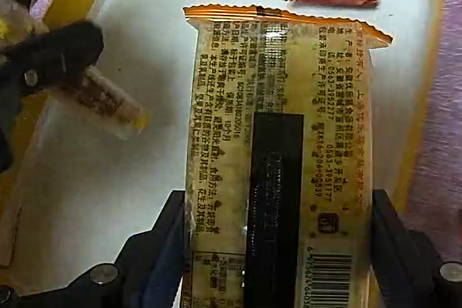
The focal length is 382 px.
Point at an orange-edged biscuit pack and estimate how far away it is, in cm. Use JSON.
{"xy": [274, 177], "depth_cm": 10.8}
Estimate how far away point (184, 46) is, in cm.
22.9
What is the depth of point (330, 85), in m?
0.115
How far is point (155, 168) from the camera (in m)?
0.203
